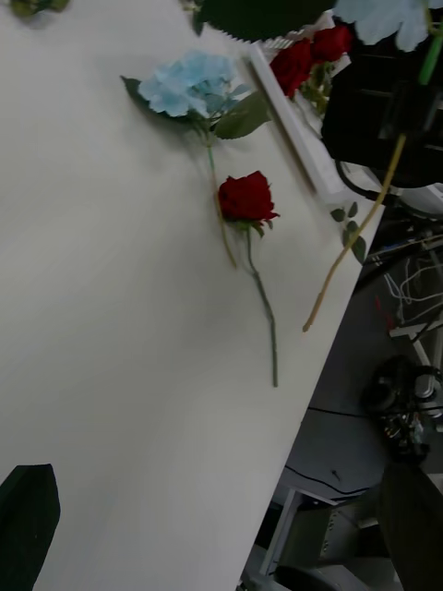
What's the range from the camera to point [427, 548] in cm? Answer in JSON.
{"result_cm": 8.0}
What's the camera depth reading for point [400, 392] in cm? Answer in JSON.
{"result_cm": 226.6}
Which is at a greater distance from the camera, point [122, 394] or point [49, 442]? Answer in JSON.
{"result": "point [122, 394]"}
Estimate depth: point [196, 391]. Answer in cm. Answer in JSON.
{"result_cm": 40.3}
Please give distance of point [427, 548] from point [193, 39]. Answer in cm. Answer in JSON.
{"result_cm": 70.2}
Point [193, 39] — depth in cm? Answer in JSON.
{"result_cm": 58.7}
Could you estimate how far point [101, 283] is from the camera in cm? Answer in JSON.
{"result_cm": 35.4}
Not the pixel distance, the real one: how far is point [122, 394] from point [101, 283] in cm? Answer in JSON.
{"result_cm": 10.9}
